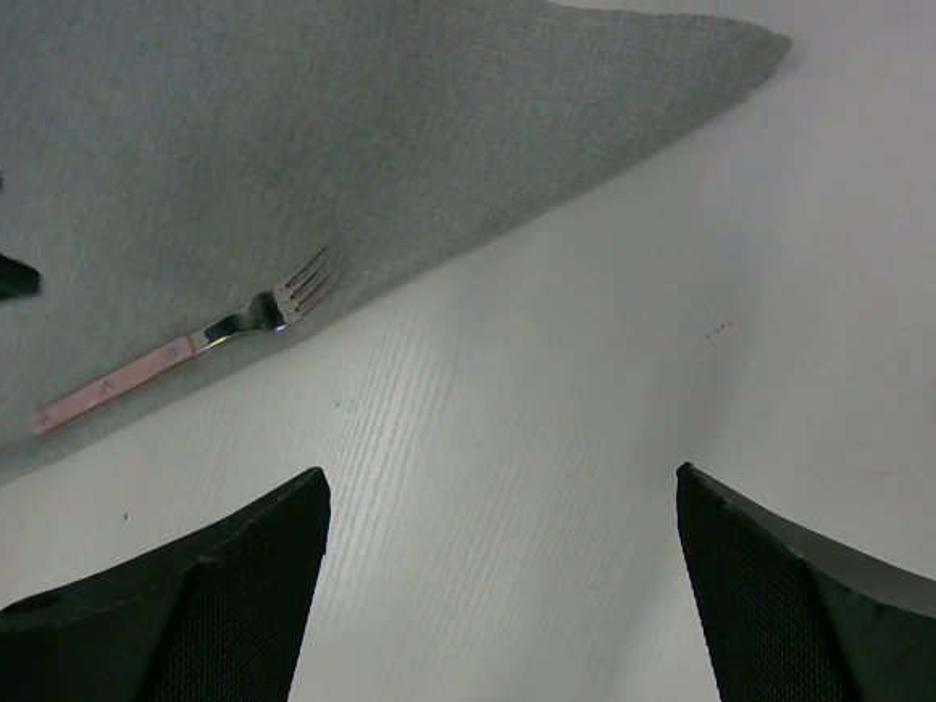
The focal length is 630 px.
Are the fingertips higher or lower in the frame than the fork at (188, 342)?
lower
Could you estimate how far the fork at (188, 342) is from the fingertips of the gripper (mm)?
272 mm
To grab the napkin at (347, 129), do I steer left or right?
left
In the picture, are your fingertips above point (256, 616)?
yes
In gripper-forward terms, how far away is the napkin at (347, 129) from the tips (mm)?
244 mm
